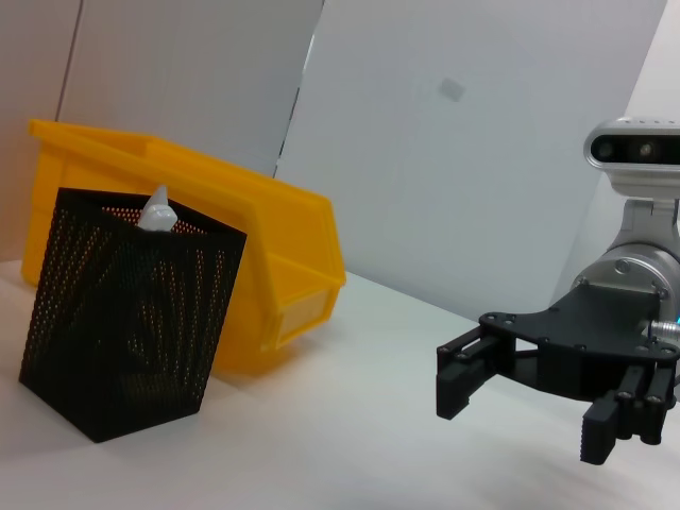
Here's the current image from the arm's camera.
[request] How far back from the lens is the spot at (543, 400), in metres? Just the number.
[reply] 0.589
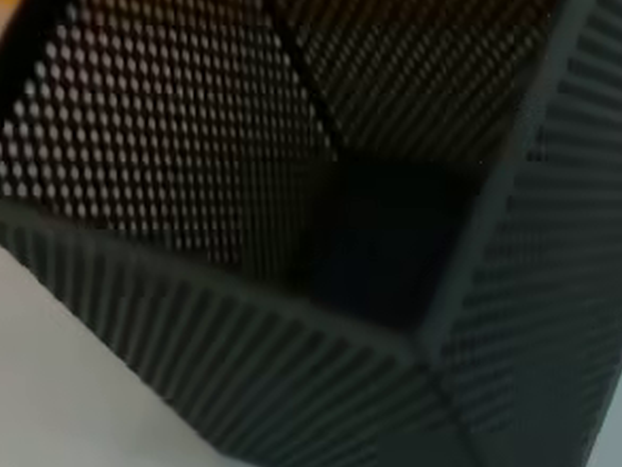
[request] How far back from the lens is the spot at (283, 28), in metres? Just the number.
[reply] 0.237
